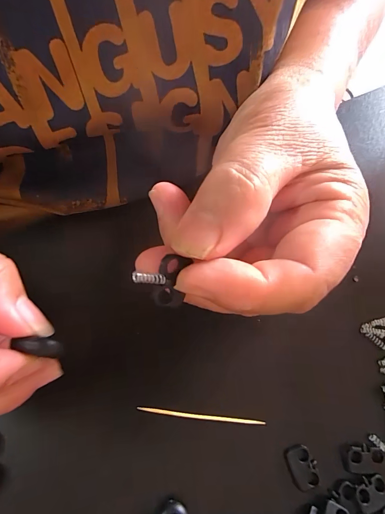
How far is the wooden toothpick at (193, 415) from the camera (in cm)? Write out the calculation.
Opposite edges: (137, 409), (265, 425)
True size ≈ 6.6 cm
Size in the image = √((265 − 137)² + (425 − 409)²) = 129 px
Focal length ≈ 310 px
Depth = focal length × true size ÷ size in the image = 310 × 6.6 ÷ 129 = 15.9 cm
